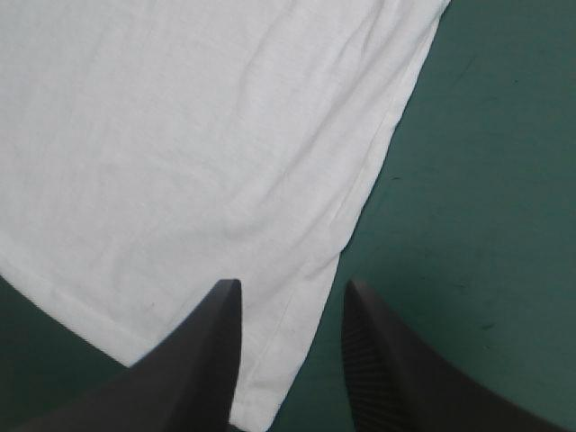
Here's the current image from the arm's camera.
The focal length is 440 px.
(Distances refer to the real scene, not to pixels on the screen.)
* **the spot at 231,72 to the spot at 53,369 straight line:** 22 cm
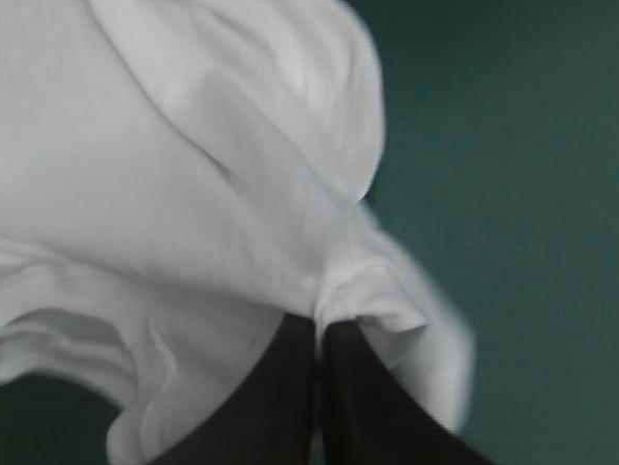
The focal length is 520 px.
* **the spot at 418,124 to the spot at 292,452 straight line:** 28 cm
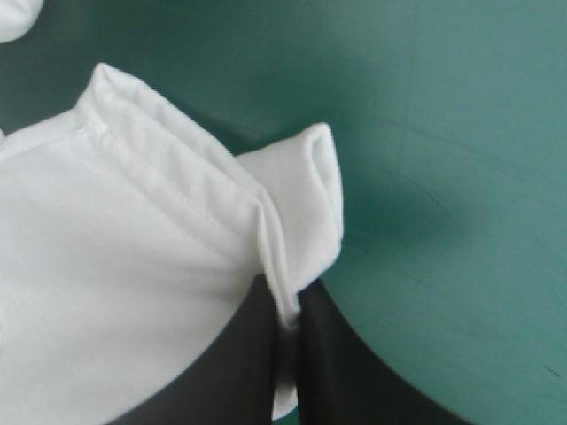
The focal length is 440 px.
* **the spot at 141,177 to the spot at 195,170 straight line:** 2 cm
